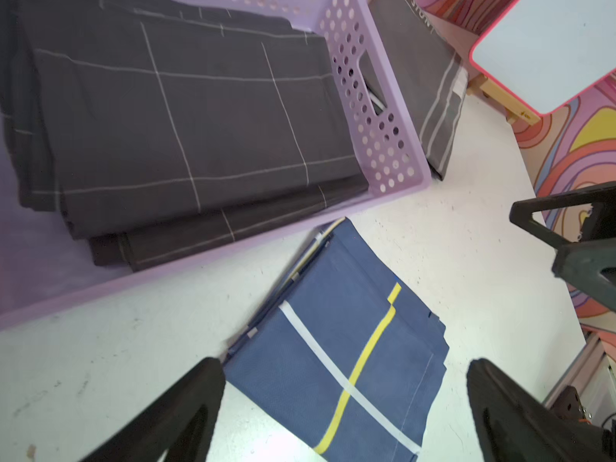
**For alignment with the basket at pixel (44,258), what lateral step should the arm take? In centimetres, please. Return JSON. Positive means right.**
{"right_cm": -19.2}

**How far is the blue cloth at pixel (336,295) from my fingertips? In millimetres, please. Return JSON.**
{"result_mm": 170}

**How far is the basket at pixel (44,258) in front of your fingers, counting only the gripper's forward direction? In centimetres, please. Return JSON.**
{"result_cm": 7.6}

